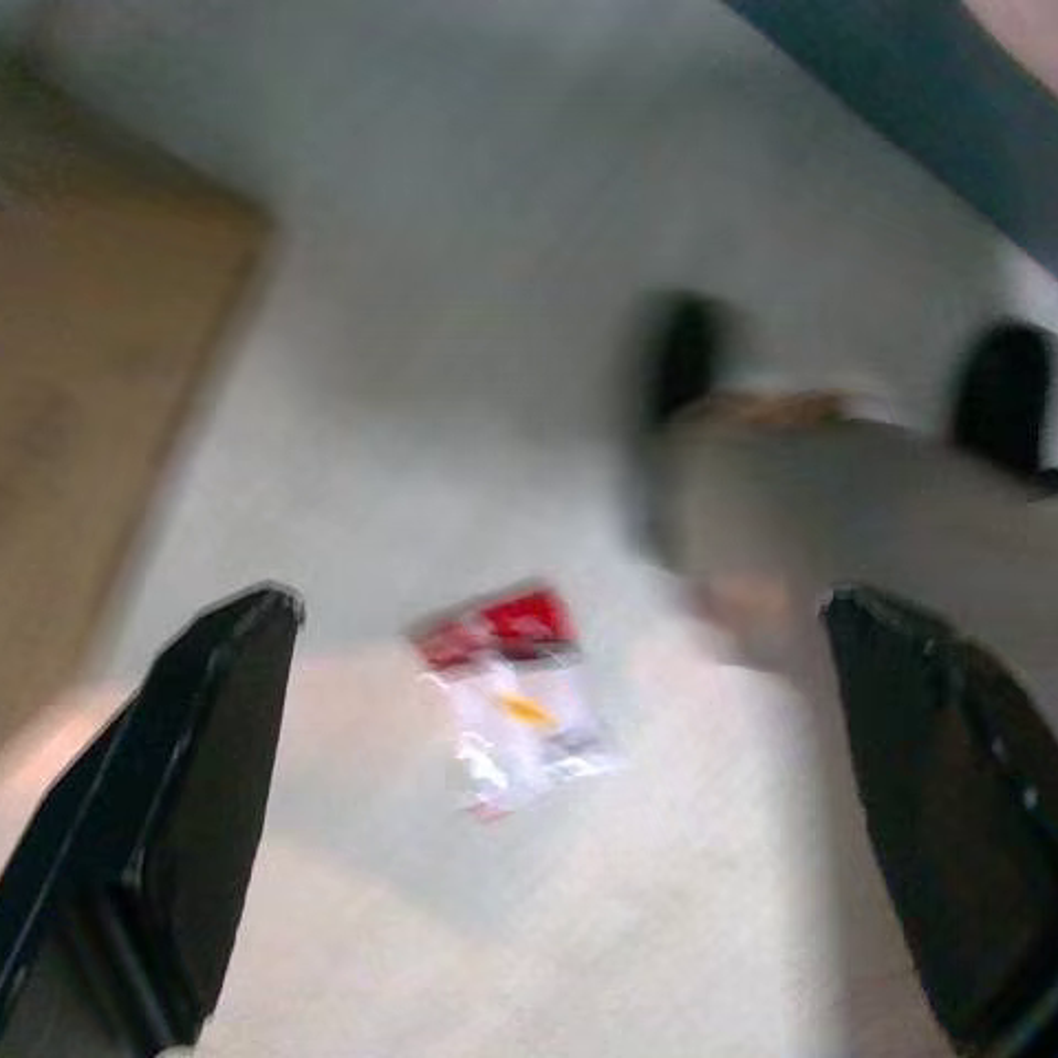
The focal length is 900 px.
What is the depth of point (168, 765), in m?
0.074
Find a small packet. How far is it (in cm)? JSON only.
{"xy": [501, 655], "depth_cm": 66.8}
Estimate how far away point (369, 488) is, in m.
0.617
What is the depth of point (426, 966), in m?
0.757
